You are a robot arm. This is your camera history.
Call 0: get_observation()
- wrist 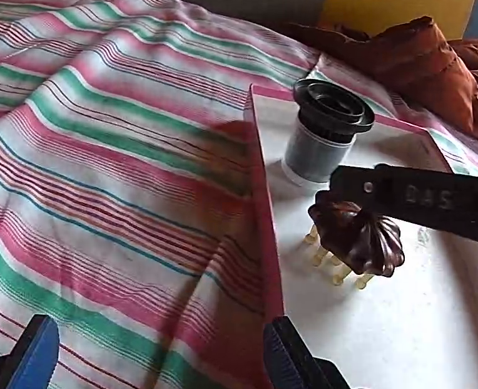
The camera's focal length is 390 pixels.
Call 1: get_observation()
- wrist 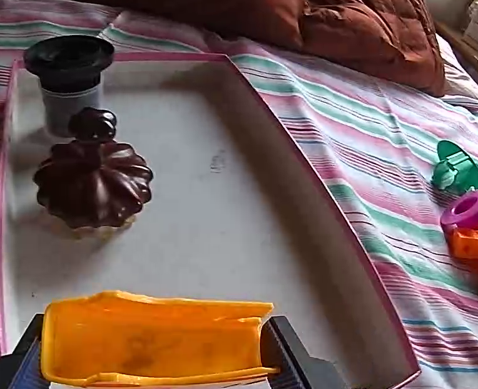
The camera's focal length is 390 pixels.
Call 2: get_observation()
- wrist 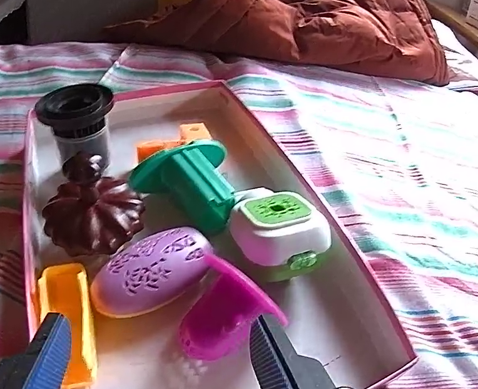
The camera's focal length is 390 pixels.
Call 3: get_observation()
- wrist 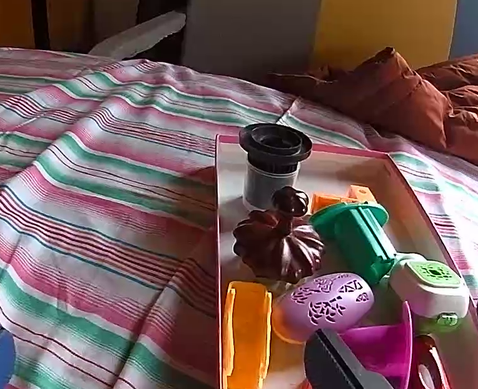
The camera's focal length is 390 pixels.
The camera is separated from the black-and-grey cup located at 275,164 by 288 mm.
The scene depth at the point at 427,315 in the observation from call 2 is 232 mm.
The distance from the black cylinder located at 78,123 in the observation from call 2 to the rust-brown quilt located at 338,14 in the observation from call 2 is 433 mm.
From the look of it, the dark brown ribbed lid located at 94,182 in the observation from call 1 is 180 mm from the camera.
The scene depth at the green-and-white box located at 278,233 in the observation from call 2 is 203 mm.
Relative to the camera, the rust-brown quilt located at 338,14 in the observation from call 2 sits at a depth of 509 mm.
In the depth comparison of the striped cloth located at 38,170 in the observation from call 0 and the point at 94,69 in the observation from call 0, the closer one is the striped cloth located at 38,170 in the observation from call 0.
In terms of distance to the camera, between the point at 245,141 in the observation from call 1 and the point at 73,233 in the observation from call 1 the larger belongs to the point at 245,141 in the observation from call 1.
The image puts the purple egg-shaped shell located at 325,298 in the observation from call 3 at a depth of 225 mm.
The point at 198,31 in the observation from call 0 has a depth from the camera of 442 mm.
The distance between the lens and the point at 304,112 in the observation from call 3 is 509 mm.
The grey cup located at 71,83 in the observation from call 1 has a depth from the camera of 208 mm.
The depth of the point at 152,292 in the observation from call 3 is 248 mm.
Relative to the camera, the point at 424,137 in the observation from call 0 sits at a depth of 343 mm.
